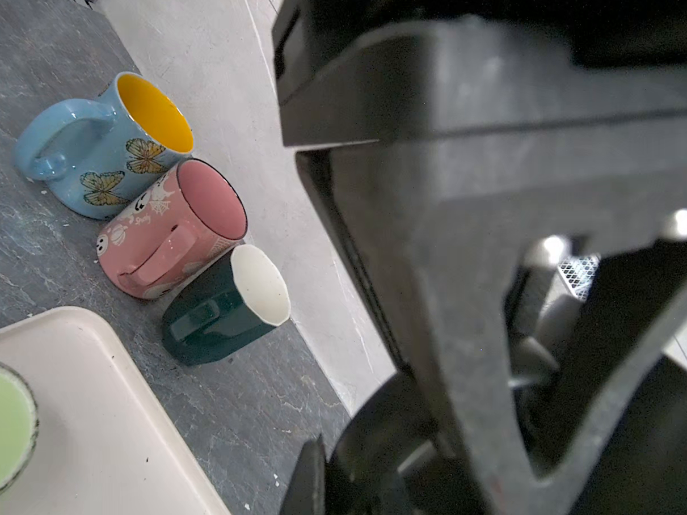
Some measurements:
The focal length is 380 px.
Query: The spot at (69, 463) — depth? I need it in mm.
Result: about 270 millimeters
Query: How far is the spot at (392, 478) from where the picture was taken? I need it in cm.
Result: about 7.9 centimeters
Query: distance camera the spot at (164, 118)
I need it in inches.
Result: about 15.5 inches
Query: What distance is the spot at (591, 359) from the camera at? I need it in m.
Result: about 0.070 meters
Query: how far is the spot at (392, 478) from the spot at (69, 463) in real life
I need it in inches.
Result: about 11.3 inches
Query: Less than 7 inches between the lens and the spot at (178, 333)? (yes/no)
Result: no
